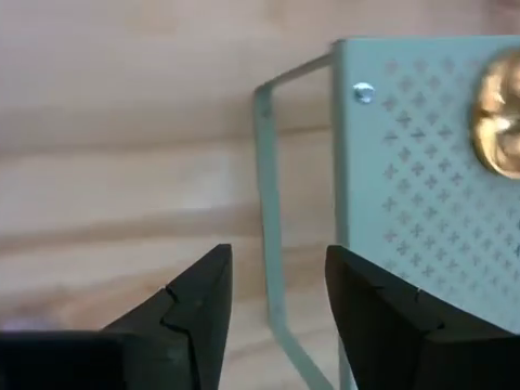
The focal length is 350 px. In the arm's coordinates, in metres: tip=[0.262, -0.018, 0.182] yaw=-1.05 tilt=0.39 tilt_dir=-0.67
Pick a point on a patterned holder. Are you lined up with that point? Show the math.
Patterned holder: at (480, 234)
Spot straight below the gripper: (178, 176)
Gap right in the image ≈ 0.149 m
Gap up in the image ≈ -0.022 m
Image right, in the arm's axes = (cos(yaw), sin(yaw)) = (cos(-1.05), sin(-1.05)) = (0.498, -0.867)
Image up, in the arm's axes = (-sin(yaw), cos(yaw)) = (0.867, 0.498)
Move = gap right * image right + gap up * image up = 0.149 * (0.498, -0.867) + (-0.022) * (0.867, 0.498) = (0.055, -0.140) m
New position = tip + move = (0.262, -0.018) + (0.055, -0.140) = (0.317, -0.158) m
Distance to move = sqrt(0.055^2 + (-0.140)^2) = 0.150 m
Lined up (within 0.02 m)? 0.150 >= 0.02, so no
